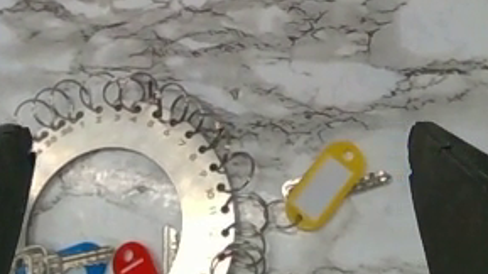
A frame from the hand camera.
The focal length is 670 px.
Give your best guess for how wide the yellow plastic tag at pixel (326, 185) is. 0.022 m
